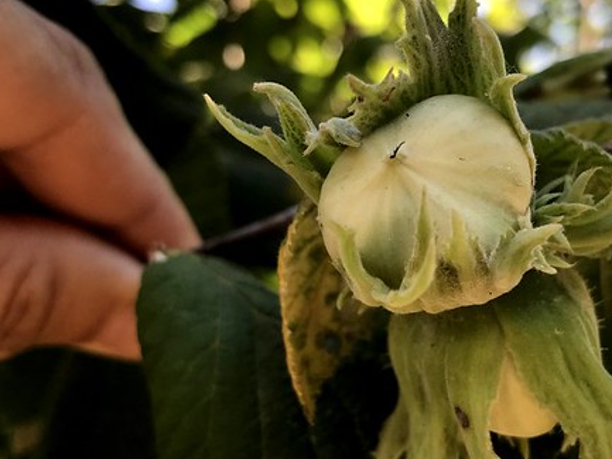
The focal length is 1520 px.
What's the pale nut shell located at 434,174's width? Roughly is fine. 2 centimetres.
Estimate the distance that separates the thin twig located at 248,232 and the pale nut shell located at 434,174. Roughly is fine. 6 centimetres.
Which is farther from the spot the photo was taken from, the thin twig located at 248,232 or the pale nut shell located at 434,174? The thin twig.
